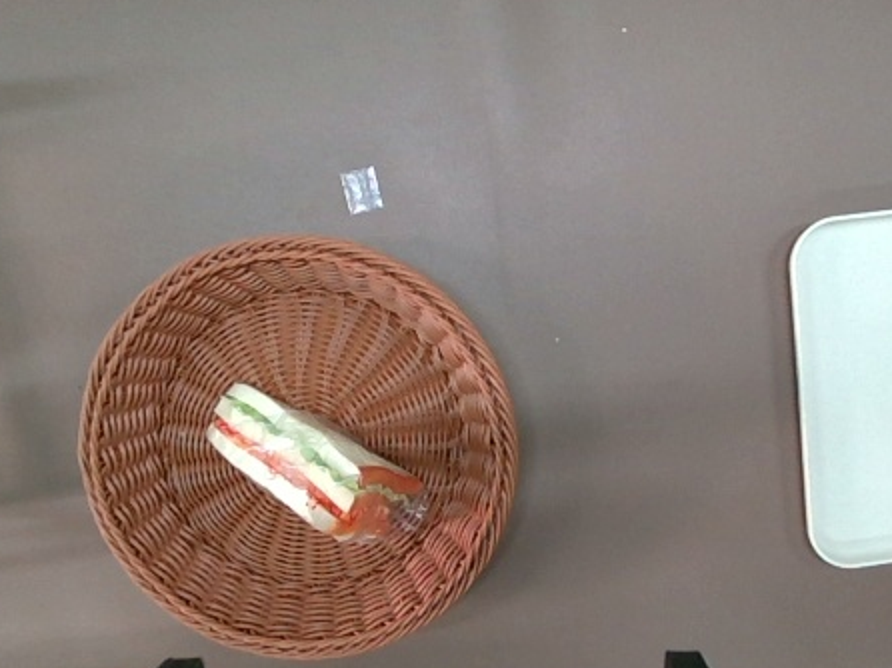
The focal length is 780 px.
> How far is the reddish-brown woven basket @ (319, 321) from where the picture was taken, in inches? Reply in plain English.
The depth of the reddish-brown woven basket @ (319, 321) is 21.8 in.
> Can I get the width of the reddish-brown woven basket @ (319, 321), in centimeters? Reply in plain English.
The reddish-brown woven basket @ (319, 321) measures 29.4 cm across.
